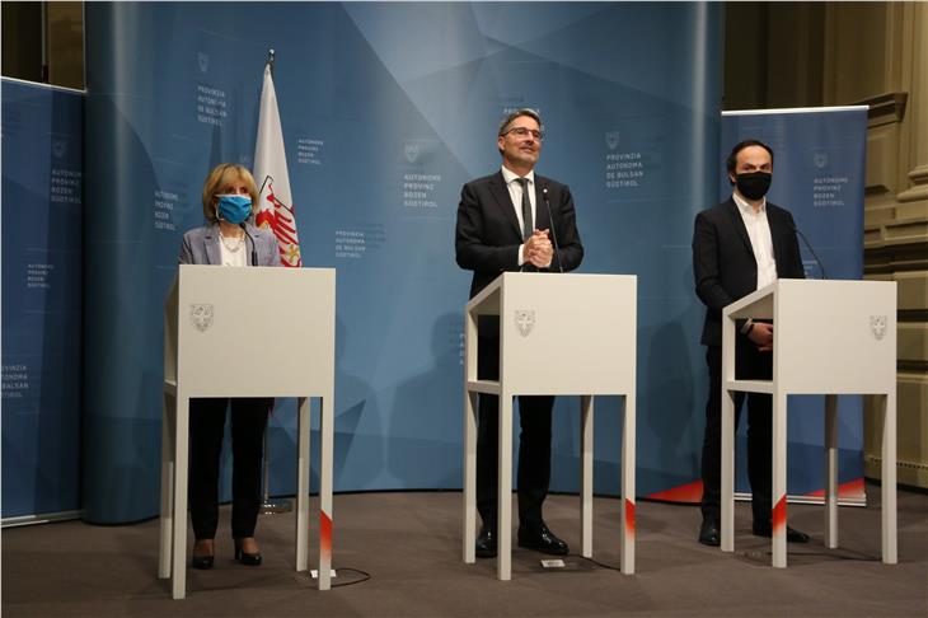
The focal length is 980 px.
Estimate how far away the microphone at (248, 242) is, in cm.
334.8
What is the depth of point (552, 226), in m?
3.48
